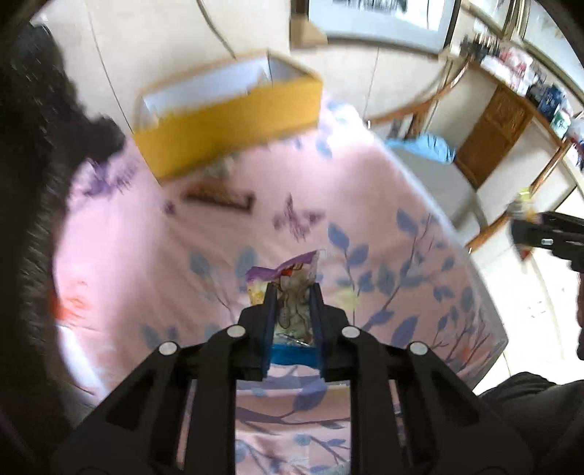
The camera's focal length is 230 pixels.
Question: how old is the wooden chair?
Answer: can't tell from the photo

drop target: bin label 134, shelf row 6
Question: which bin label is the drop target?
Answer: The drop target is bin label 134.

Question: Which is further off, the small snack packet near [288, 269] or the pink floral tablecloth near [146, 238]? Tell me briefly.
Answer: The pink floral tablecloth lies farther out.

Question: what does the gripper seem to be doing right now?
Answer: picking up or placing a small packet

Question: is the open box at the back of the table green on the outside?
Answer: no, it's yellow

